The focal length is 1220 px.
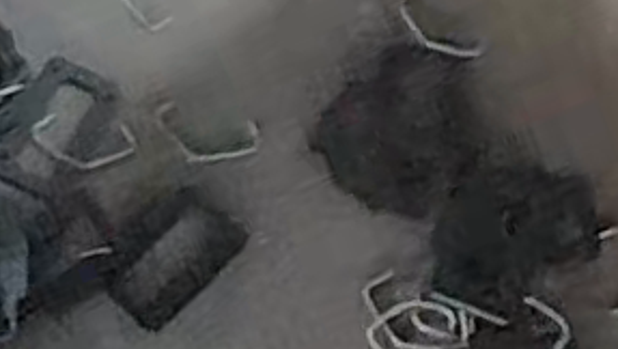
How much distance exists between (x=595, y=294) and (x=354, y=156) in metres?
0.10

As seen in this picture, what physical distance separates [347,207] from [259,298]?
47mm

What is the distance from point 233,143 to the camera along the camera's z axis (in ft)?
1.52

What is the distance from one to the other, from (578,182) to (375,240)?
0.08 metres

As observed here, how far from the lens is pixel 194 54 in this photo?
47.5cm

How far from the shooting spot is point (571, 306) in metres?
0.45

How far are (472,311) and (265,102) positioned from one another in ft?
0.36

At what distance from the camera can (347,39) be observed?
0.48 meters

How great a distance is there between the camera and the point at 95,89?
467 mm

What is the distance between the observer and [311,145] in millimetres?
464

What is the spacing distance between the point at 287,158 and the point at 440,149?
57 mm

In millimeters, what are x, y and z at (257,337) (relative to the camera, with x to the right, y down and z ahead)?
(-19, 59, 446)

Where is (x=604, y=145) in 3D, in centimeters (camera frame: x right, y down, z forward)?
(10.8, -1.1, 46.4)

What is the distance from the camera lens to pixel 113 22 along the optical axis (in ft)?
1.56

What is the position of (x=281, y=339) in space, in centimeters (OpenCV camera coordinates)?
(-1.0, 6.0, 44.5)

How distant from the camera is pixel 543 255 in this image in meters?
0.45

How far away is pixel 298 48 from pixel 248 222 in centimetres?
7.2

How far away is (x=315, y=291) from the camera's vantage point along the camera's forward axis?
450mm
